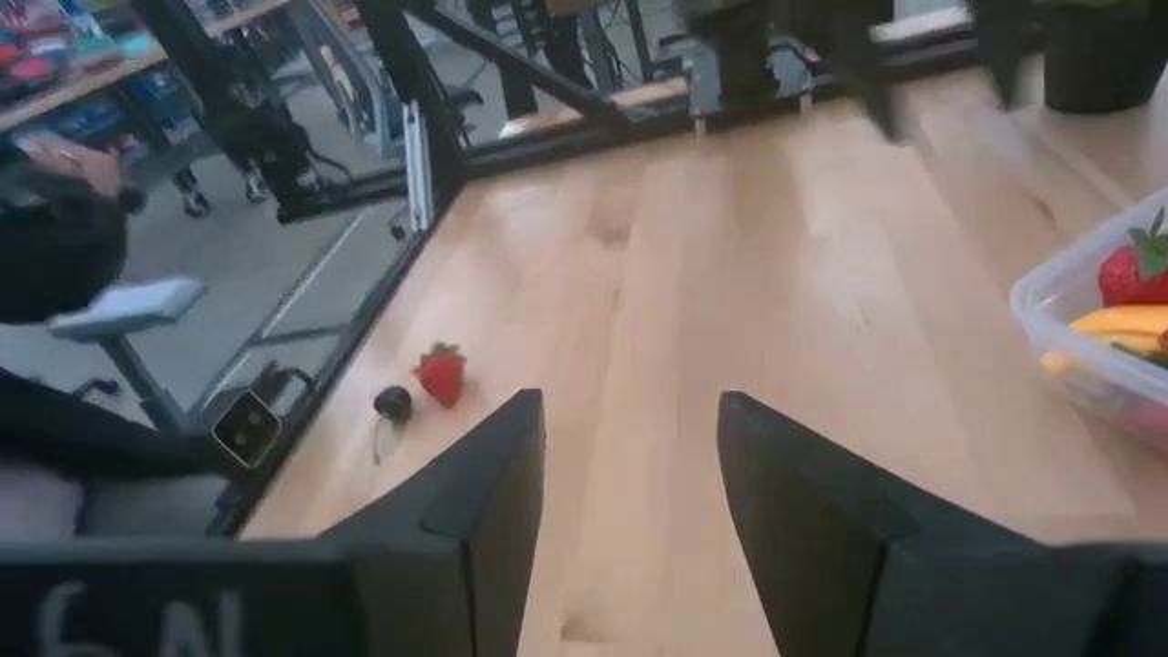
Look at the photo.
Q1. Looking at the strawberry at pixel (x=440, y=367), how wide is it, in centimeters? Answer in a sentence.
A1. For the strawberry at pixel (x=440, y=367), the width is 3.5 cm.

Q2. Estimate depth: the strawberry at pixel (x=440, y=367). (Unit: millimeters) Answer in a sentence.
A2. Along the camera's viewing axis, the strawberry at pixel (x=440, y=367) is 408 mm out.

